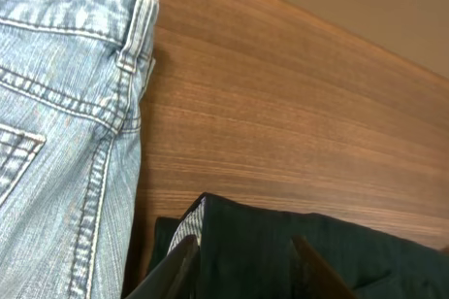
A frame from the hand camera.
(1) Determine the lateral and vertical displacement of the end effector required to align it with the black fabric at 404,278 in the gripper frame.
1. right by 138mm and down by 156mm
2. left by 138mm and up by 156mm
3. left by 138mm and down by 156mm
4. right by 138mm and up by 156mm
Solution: 1
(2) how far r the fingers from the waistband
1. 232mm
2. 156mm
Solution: 2
